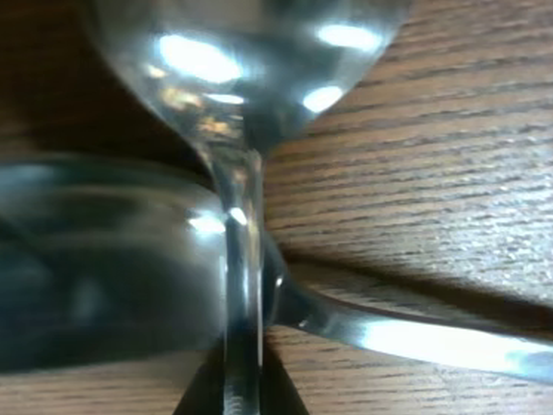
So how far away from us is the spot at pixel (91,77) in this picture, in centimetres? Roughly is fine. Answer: 7
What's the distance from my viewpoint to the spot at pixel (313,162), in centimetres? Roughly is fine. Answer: 7
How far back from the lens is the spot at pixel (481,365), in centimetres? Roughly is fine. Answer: 9
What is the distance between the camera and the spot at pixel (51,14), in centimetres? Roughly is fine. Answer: 6
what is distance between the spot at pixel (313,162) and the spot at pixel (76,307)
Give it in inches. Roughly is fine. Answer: 2
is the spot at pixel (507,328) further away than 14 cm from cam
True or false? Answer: False
